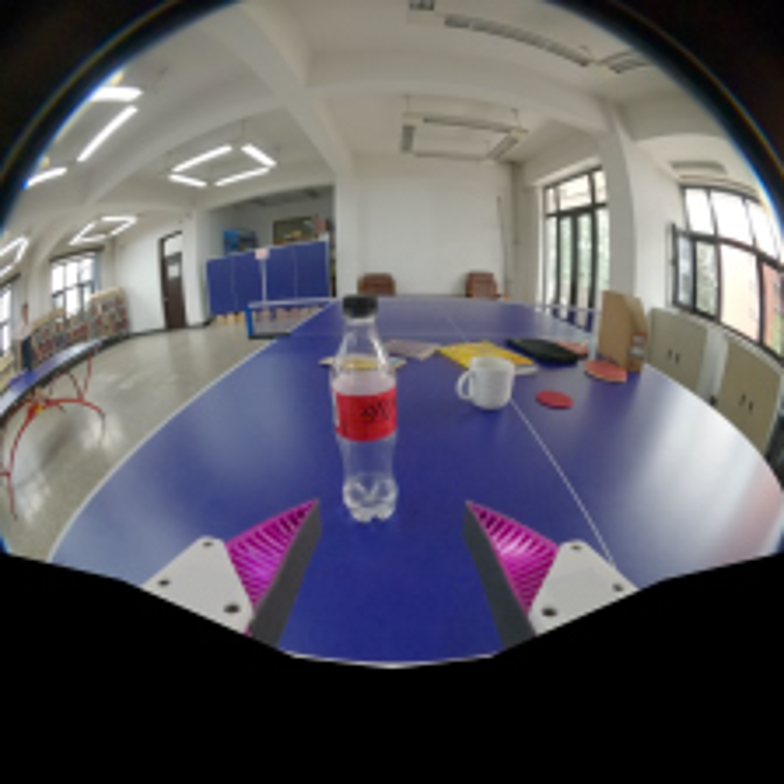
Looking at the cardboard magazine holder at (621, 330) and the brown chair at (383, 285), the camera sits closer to the cardboard magazine holder.
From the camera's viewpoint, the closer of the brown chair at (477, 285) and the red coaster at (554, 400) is the red coaster.
